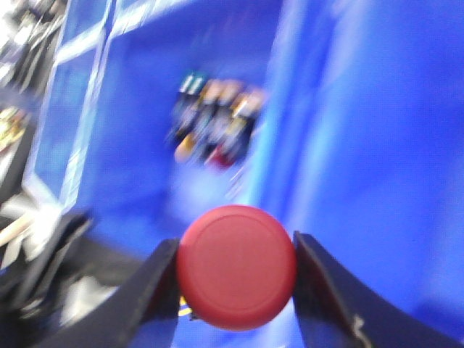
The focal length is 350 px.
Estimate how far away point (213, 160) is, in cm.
52.8
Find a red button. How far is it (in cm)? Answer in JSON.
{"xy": [237, 261], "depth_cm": 9.9}
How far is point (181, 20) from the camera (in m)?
0.43
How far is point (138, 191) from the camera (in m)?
0.60
